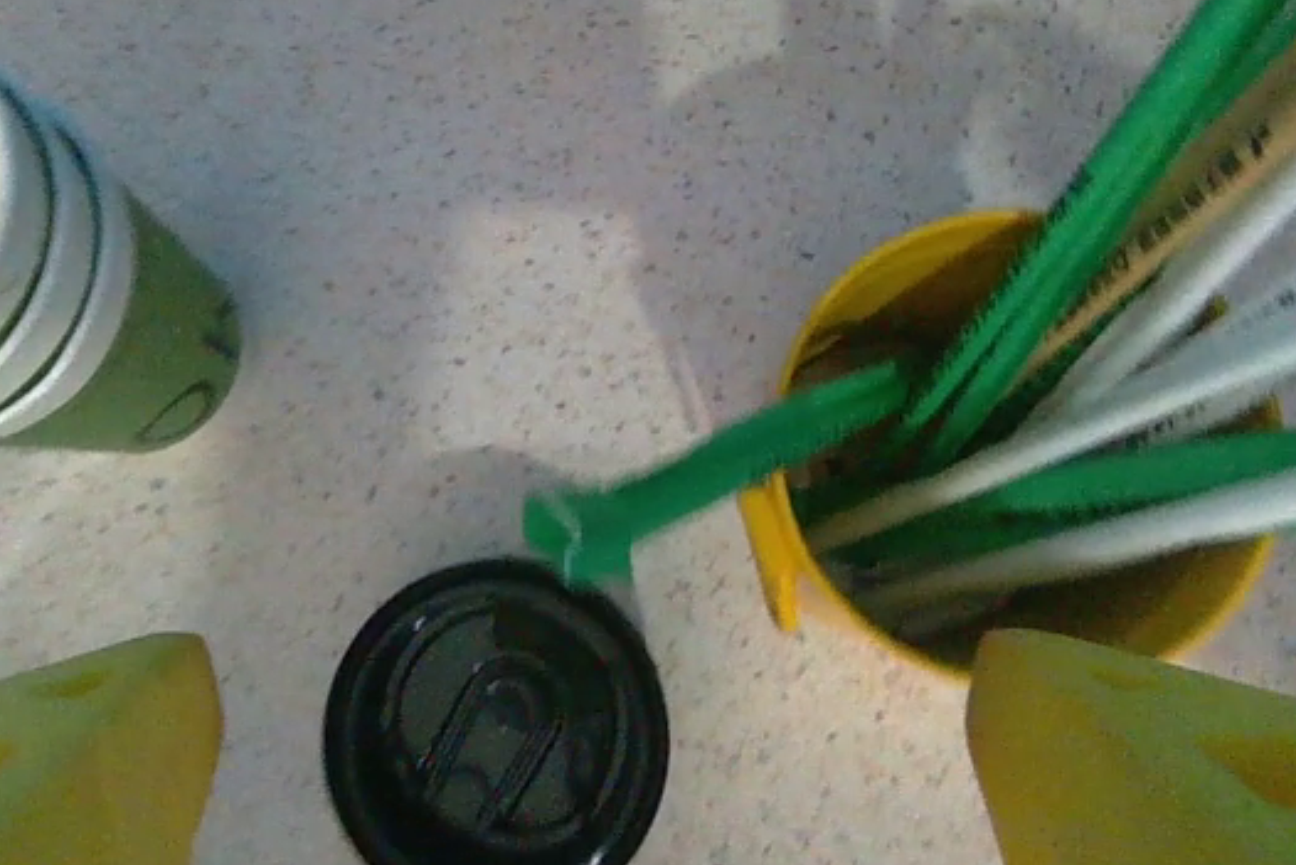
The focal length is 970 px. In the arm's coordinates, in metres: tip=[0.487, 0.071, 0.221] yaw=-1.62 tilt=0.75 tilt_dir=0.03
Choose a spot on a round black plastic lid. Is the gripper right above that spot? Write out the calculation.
Round black plastic lid: pixel (494, 733)
Spot straight below the gripper: (637, 636)
Error right in the picture: about -0.041 m
Error up in the picture: about -0.025 m
Picture right, in the arm's axes = (cos(yaw), sin(yaw)) = (cos(-1.62), sin(-1.62)) = (-0.049, -0.999)
Picture up, in the arm's axes = (-sin(yaw), cos(yaw)) = (0.999, -0.049)
Move = error right * picture right + error up * picture up = -0.041 * (-0.049, -0.999) + (-0.025) * (0.999, -0.049) = (-0.023, 0.042) m
Target = tip + move = (0.487, 0.071) + (-0.023, 0.042) = (0.464, 0.113) m
Distance to move = sqrt((-0.023)^2 + 0.042^2) = 0.048 m
Lined up (within 0.02 m)? 0.048 >= 0.02, so no
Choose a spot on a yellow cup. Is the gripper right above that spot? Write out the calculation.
Yellow cup: pixel (922, 284)
Spot straight below the gripper: (637, 636)
Error right in the picture: about 0.069 m
Error up in the picture: about 0.078 m
Picture right, in the arm's axes = (cos(yaw), sin(yaw)) = (cos(-1.62), sin(-1.62)) = (-0.049, -0.999)
Picture up, in the arm's axes = (-sin(yaw), cos(yaw)) = (0.999, -0.049)
Move = error right * picture right + error up * picture up = 0.069 * (-0.049, -0.999) + 0.078 * (0.999, -0.049) = (0.075, -0.073) m
Target = tip + move = (0.487, 0.071) + (0.075, -0.073) = (0.562, -0.002) m
Distance to move = sqrt(0.075^2 + (-0.073)^2) = 0.105 m
Lined up (within 0.02 m)? 0.105 >= 0.02, so no
